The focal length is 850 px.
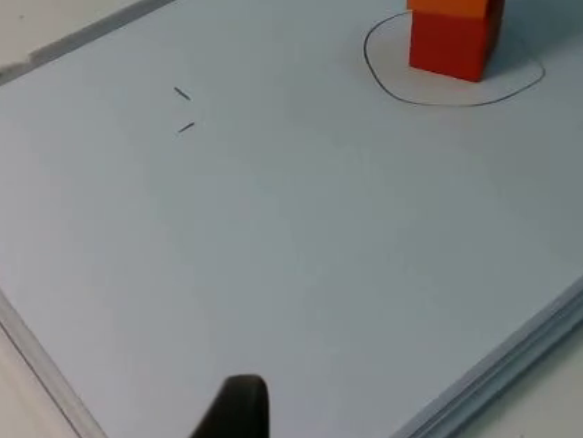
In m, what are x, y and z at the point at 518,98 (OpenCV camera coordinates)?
(0.149, -0.079, 0.555)

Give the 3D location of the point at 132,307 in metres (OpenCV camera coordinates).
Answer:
(-0.086, 0.048, 0.468)

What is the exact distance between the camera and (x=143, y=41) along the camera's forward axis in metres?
0.62

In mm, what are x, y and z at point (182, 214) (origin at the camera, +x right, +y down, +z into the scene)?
(-65, -3, 508)

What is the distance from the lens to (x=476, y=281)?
464 millimetres

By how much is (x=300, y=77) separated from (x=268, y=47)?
0.132ft

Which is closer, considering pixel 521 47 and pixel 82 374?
pixel 82 374

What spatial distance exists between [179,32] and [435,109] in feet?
0.66

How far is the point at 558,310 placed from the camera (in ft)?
1.48

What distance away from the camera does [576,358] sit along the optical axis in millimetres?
436

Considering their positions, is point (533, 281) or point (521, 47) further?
point (521, 47)

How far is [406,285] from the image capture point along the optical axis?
0.47m

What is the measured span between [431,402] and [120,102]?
0.967 feet

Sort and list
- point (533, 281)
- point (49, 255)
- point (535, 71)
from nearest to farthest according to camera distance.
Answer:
point (533, 281) → point (49, 255) → point (535, 71)

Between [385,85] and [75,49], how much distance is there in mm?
227

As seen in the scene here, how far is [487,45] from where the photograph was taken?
0.55 meters

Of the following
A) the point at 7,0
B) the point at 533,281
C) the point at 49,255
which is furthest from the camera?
the point at 7,0

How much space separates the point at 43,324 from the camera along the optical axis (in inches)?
18.35

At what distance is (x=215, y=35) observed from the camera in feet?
2.03

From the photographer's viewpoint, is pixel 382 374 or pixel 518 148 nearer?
pixel 382 374

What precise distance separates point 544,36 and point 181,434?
0.37 m

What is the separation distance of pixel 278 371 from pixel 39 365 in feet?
0.41

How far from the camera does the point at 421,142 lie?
534 millimetres
